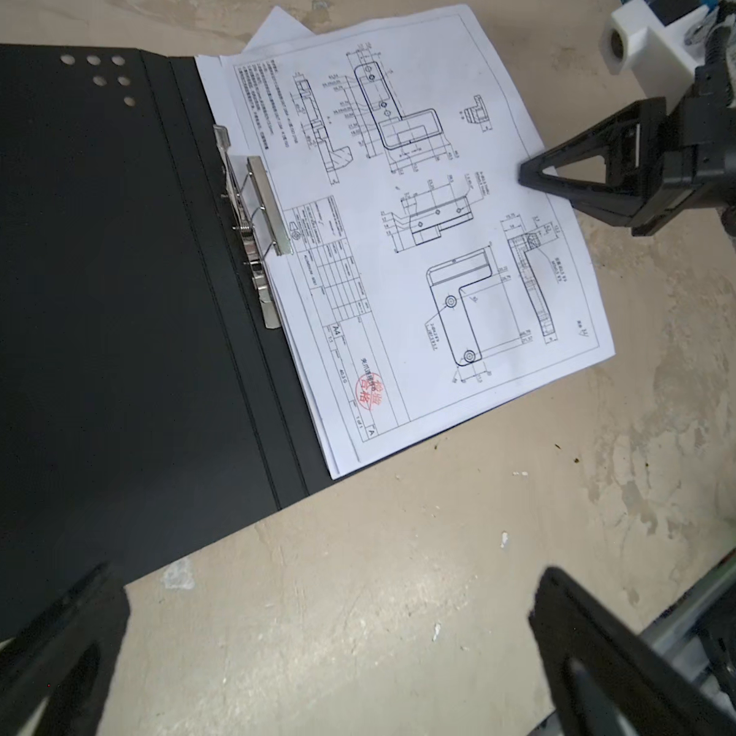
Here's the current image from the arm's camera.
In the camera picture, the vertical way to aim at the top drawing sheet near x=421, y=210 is up.
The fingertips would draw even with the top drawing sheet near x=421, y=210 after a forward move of 28 centimeters.
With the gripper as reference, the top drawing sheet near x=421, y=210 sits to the right.
